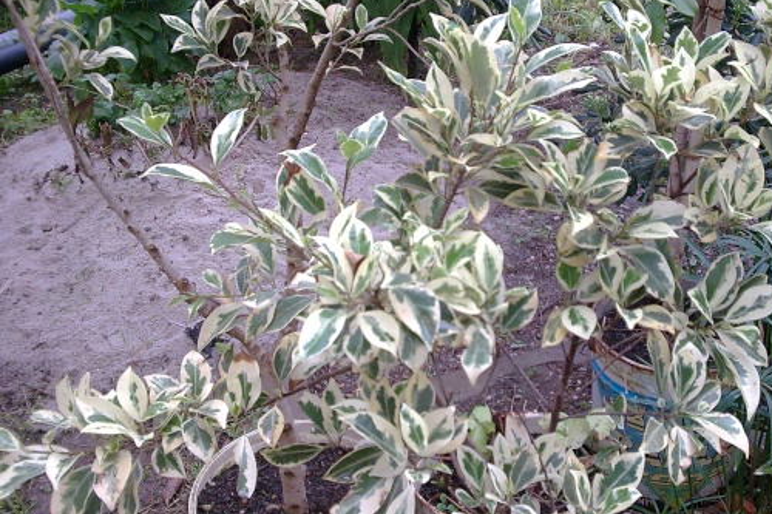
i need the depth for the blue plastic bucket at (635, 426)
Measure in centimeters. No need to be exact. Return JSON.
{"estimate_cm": 243}
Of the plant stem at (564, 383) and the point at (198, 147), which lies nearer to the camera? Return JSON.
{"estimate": "plant stem at (564, 383)"}
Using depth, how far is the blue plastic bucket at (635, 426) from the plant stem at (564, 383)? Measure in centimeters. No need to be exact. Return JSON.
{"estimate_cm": 50}
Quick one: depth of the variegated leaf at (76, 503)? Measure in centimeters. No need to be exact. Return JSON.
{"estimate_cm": 181}
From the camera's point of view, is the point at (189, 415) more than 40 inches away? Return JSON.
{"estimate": true}
